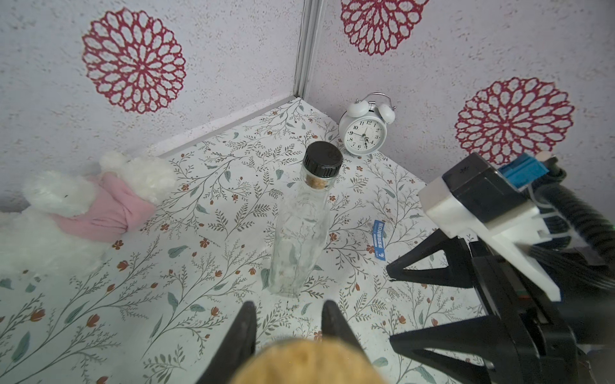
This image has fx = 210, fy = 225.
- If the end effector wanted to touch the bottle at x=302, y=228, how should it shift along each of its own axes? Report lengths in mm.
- The TCP reaches the bottle at x=302, y=228 after a tool-frame translation of 9 millimetres to the right, 38 millimetres down and 108 millimetres forward.
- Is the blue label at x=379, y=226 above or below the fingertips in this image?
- In the image, the blue label at x=379, y=226 is above the fingertips.
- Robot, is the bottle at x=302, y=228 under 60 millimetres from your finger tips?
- no
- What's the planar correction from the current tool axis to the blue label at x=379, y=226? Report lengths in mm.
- The gripper should go 176 millimetres to the right and 173 millimetres down.
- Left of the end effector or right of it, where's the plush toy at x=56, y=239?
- Looks like left.
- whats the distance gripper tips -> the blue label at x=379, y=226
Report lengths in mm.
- Something like 387 millimetres.
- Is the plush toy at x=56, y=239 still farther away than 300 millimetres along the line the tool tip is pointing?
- no
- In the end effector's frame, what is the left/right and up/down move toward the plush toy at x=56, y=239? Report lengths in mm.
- Aligning the claw with the plush toy at x=56, y=239 in gripper coordinates takes 298 millimetres to the left and 86 millimetres down.
